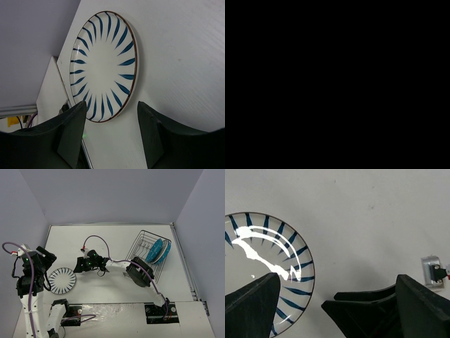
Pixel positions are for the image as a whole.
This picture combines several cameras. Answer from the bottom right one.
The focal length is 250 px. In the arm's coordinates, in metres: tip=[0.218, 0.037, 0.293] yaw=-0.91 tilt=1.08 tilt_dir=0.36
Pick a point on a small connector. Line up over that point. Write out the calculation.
Small connector: pixel (438, 270)
Going straight down, the gripper lands at: (260, 278)
Offset right in the picture ≈ 0.197 m
Offset up in the picture ≈ 0.012 m
Picture right, in the arm's axes = (cos(yaw), sin(yaw)) = (cos(-0.91), sin(-0.91)) = (0.614, -0.790)
Picture up, in the arm's axes = (-sin(yaw), cos(yaw)) = (0.790, 0.614)
Move = offset right × picture right + offset up × picture up = 0.197 × (0.614, -0.790) + 0.012 × (0.790, 0.614) = (0.130, -0.148) m
New position = tip + move = (0.218, 0.037) + (0.130, -0.148) = (0.348, -0.111) m
Distance to move = √(0.130² + (-0.148)²) = 0.197 m
Lined up already (within 0.02 m)? 0.197 ≥ 0.02, so no
